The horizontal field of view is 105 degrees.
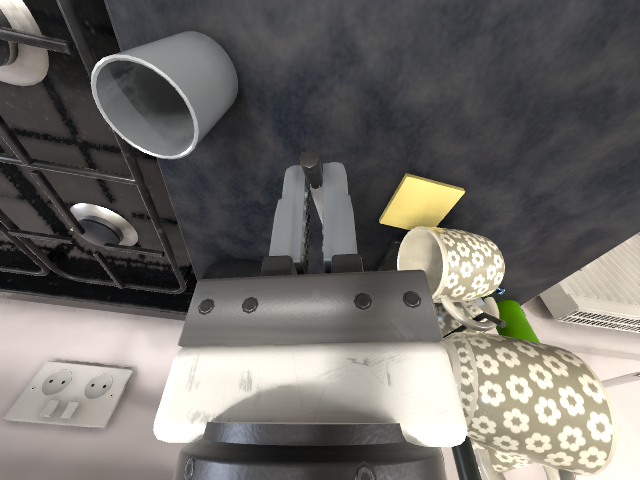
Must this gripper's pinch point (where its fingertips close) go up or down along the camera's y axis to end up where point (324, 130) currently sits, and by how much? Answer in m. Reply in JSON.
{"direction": "up", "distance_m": 0.075}

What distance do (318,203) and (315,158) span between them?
4.4 centimetres

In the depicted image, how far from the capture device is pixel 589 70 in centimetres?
19.7

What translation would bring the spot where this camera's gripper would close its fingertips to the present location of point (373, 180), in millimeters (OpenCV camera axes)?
(63, -35, 154)

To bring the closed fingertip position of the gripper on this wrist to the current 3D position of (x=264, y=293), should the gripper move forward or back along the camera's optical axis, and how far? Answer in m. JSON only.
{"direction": "back", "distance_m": 0.055}

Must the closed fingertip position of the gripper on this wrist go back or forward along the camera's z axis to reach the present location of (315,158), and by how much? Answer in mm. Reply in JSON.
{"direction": "back", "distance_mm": 29}

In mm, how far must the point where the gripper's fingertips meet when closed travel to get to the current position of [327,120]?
136

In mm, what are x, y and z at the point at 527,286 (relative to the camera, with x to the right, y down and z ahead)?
(349, 78, 412)

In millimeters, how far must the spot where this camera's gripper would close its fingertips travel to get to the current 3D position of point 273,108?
144

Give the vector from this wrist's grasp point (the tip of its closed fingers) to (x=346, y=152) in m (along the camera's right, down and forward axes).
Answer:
(0.030, -0.059, 0.131)

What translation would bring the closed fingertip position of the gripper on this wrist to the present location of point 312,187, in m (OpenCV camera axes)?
(-0.002, 0.008, -0.009)

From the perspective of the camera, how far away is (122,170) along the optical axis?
0.32 meters

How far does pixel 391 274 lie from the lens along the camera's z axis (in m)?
0.07

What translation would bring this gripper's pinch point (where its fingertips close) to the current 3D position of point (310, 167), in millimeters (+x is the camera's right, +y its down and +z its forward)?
(-2, 4, -29)

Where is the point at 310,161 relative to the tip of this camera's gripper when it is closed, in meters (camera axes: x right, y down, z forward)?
(-0.002, 0.001, -0.029)

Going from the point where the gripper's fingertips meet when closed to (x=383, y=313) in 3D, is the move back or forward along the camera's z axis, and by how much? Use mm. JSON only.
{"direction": "back", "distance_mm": 62}

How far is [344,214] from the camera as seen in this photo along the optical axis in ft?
0.32

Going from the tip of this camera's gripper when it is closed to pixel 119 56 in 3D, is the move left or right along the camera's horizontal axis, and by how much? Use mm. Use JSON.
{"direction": "left", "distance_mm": 105}
